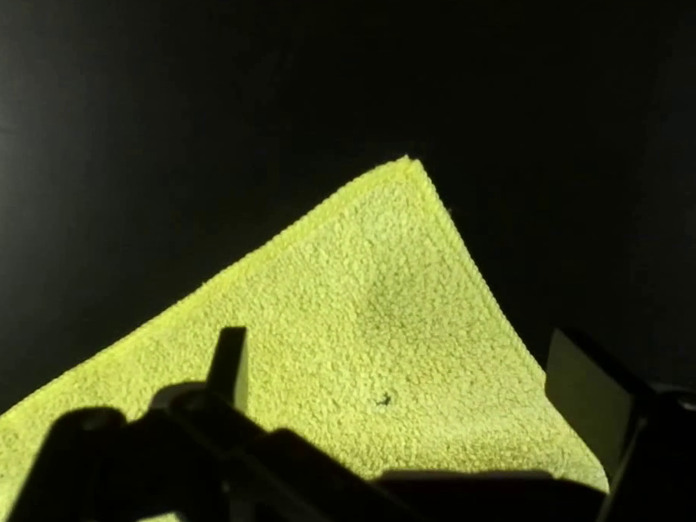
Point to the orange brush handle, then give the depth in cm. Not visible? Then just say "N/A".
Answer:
N/A
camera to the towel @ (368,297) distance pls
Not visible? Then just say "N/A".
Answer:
22.1 centimeters
